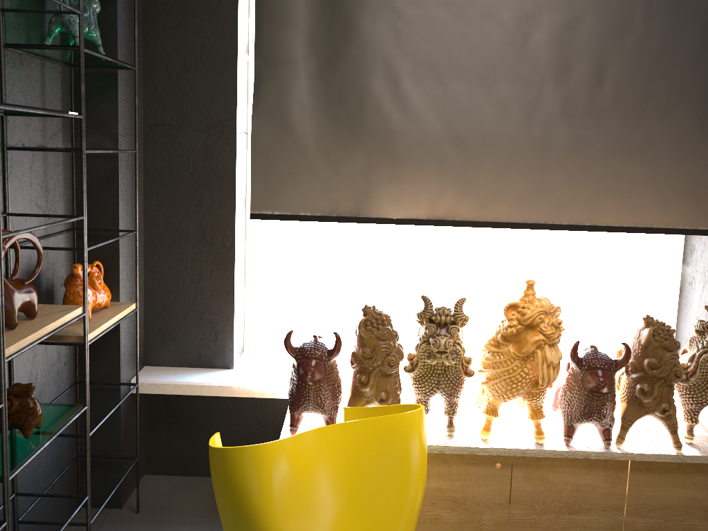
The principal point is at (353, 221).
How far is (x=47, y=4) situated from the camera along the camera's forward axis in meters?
2.31

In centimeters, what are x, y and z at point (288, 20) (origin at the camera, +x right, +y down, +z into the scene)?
(-30, -92, 280)

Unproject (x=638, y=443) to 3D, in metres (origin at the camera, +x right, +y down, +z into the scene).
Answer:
(1.13, 0.88, 2.42)

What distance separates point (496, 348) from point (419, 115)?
1127 millimetres

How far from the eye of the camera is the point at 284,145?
2.86 metres

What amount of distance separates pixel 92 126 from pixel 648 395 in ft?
8.08

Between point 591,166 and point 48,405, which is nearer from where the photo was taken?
point 48,405

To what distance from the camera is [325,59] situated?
282cm

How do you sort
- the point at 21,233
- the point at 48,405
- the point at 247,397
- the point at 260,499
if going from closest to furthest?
the point at 260,499
the point at 21,233
the point at 48,405
the point at 247,397

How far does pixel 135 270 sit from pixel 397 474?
4.77ft

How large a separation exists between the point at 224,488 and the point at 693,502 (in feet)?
6.25

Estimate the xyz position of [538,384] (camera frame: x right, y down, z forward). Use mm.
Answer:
(687, 610, 2281)

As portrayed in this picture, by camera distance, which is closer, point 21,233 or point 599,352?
point 21,233

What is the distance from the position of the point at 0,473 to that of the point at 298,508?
84cm

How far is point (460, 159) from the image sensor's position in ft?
9.36

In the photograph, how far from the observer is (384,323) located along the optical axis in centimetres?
229

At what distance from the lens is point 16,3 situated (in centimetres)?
210

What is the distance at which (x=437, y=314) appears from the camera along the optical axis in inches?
89.9

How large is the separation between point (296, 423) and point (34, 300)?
3.45ft

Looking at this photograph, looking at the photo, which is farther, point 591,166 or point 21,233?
point 591,166

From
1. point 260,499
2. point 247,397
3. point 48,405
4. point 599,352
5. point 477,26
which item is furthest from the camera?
point 247,397

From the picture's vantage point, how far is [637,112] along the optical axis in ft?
9.29

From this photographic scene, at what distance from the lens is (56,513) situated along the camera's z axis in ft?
8.28
